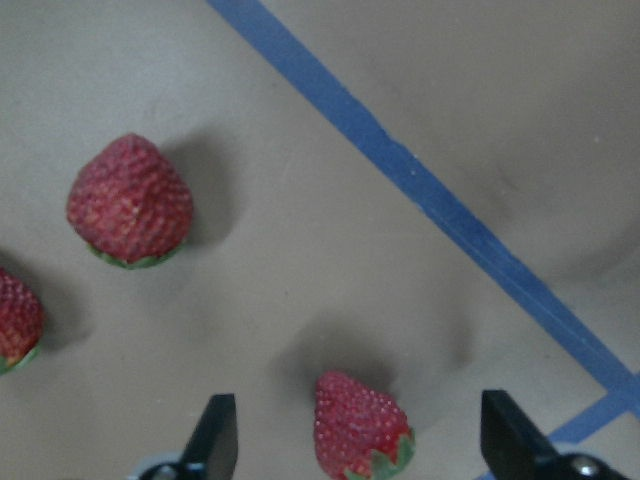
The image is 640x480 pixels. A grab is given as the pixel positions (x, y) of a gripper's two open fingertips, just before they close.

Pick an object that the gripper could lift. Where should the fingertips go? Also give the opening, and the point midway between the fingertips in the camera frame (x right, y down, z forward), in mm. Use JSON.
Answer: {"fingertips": [[88, 59], [213, 312]], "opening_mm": 81, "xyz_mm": [-49, -13, 136]}

